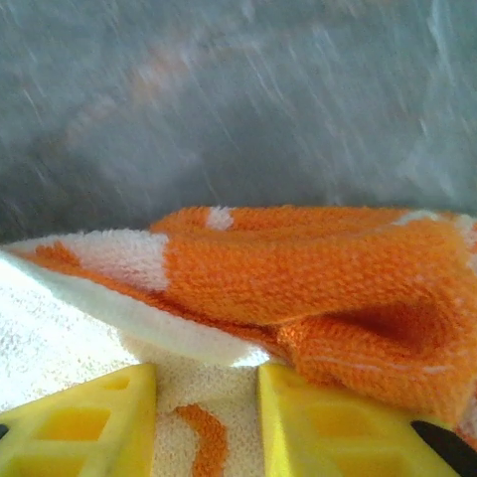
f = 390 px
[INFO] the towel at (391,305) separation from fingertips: 46 mm
